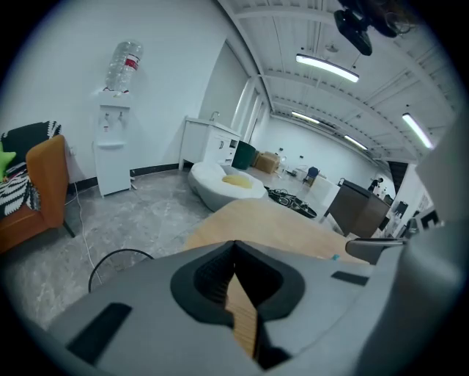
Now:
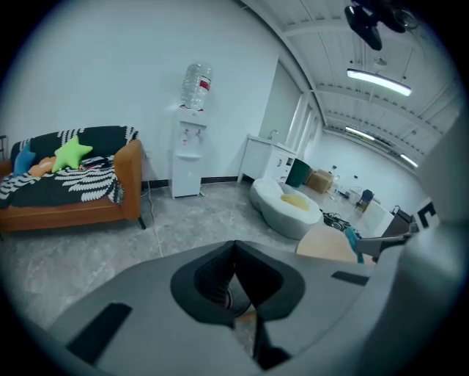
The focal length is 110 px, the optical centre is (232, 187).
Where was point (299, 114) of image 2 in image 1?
[245, 99]
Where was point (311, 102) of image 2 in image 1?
[259, 87]
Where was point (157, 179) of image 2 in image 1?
[85, 178]
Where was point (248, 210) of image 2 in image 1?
[187, 197]
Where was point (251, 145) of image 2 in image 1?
[189, 127]
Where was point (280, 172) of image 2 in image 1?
[224, 154]
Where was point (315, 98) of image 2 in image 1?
[263, 83]
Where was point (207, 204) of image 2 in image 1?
[139, 197]
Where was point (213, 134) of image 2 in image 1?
[143, 118]
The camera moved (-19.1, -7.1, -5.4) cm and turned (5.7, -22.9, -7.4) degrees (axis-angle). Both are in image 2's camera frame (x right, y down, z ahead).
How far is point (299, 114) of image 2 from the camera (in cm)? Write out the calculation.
Same point in image 1: (245, 99)
Lens distortion: too large to triangulate
Depth ≈ 240.7 cm
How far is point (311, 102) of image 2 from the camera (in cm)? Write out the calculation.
Same point in image 1: (259, 87)
Lens distortion: too large to triangulate
Depth ≈ 249.5 cm
